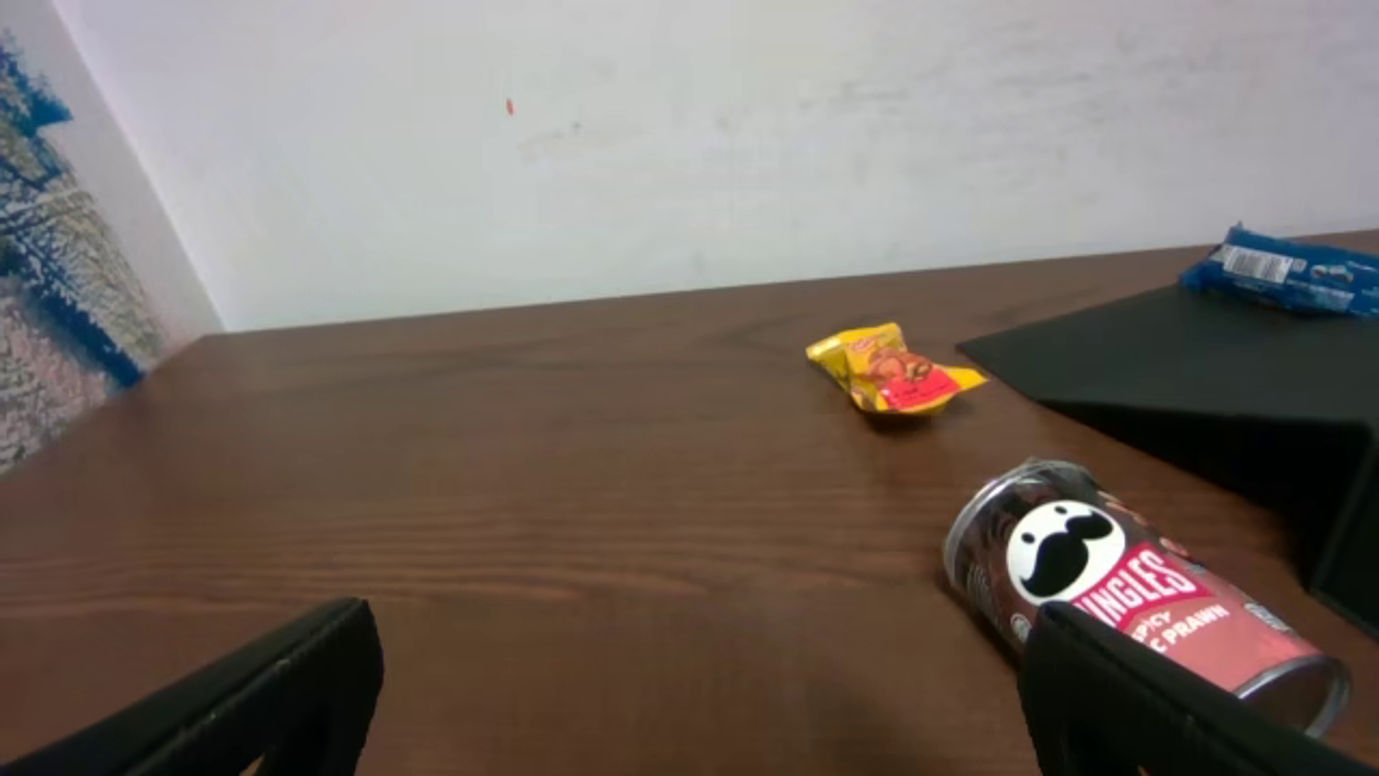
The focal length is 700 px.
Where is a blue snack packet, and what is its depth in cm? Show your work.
Pixel: (1304, 279)
Opposite edges: (1277, 305), (1290, 241)
Apparent size = √((1290 - 1277)² + (305 - 241)²) = 65 px
Actual size ≈ 4.1 cm
Distance from the camera = focal length × actual size / apparent size = 700 × 4.1 / 65 = 44.2 cm
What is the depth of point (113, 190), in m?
0.608
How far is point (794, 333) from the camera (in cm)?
52.1
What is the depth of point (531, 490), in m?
0.399
